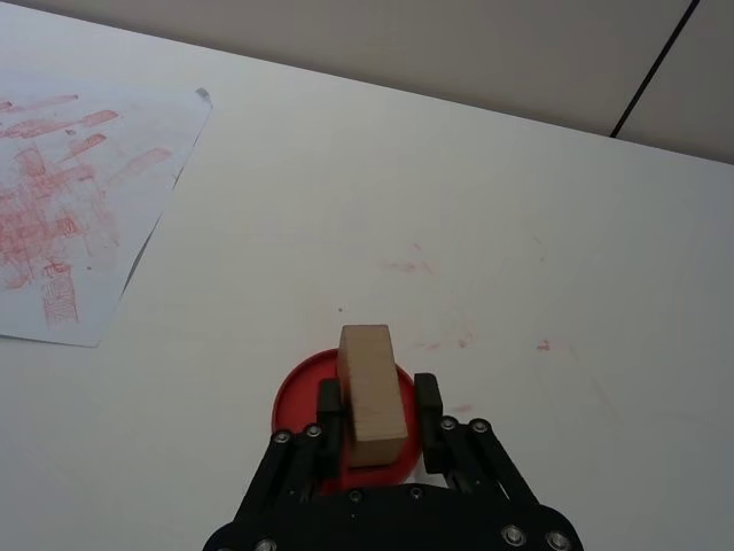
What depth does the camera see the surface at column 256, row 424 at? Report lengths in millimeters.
185 millimeters.
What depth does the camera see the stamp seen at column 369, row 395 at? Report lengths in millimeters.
164 millimeters.
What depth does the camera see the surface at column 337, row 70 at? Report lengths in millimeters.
372 millimeters.
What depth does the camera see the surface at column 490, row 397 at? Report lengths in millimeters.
206 millimeters.
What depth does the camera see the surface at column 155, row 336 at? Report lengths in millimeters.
205 millimeters.
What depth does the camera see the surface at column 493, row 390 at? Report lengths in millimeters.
208 millimeters.
